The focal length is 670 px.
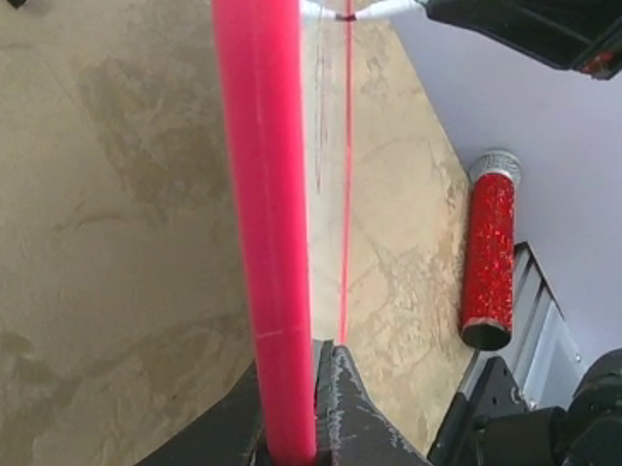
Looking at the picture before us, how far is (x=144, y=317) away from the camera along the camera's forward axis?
292mm

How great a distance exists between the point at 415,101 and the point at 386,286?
8.73 inches

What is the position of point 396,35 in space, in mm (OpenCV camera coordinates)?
(81, -187, 631)

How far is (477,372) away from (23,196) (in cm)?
37.1

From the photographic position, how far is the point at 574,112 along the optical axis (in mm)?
623

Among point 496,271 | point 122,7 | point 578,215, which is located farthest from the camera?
point 578,215

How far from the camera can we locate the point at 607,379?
0.40 meters

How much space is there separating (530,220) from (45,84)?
1.717ft

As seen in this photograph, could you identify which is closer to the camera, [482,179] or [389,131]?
[389,131]

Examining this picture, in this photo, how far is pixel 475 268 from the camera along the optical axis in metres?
0.56

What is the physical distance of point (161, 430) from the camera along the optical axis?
277 millimetres

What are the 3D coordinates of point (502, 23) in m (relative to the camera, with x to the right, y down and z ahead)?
(0.093, -0.102, 0.321)

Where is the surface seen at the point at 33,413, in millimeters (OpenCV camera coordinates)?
(-98, 64, 239)

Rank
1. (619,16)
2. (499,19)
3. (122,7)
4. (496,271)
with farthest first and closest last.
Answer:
(496,271)
(122,7)
(499,19)
(619,16)

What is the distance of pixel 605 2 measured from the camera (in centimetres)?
29.9

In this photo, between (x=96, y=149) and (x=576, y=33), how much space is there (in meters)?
0.23

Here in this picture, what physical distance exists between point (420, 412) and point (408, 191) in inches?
7.17

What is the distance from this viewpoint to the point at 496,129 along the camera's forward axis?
659 millimetres

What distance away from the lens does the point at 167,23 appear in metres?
0.37

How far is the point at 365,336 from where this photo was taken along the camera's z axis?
42.2 cm

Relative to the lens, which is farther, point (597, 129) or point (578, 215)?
point (578, 215)

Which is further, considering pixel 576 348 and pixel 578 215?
pixel 576 348

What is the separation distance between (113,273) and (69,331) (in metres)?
0.04
